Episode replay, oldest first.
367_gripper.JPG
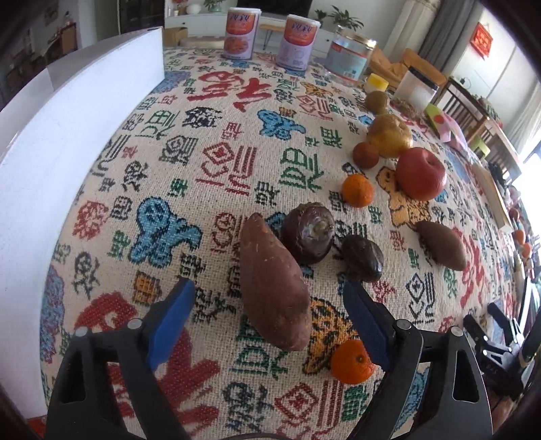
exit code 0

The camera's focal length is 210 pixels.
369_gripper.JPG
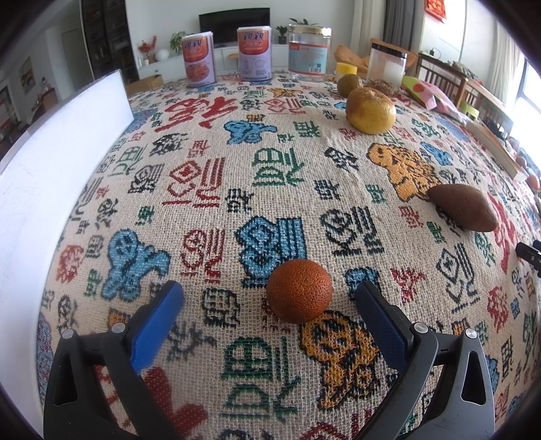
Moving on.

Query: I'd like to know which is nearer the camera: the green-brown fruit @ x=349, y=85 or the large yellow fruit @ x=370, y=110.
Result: The large yellow fruit is closer.
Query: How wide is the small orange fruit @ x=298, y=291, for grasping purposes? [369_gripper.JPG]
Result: Maybe 3.2 centimeters.
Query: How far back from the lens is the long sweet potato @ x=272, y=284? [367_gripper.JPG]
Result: The camera is 11.0 centimeters from the long sweet potato @ x=272, y=284.
